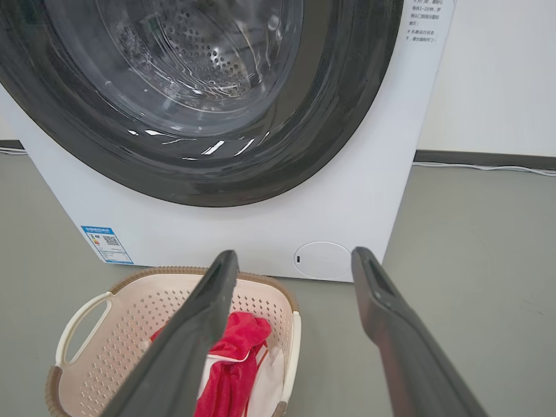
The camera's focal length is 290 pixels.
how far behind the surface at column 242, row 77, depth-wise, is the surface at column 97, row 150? 5.3 cm
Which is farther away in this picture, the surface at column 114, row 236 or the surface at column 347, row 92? the surface at column 114, row 236
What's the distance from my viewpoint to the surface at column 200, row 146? 39.6 cm
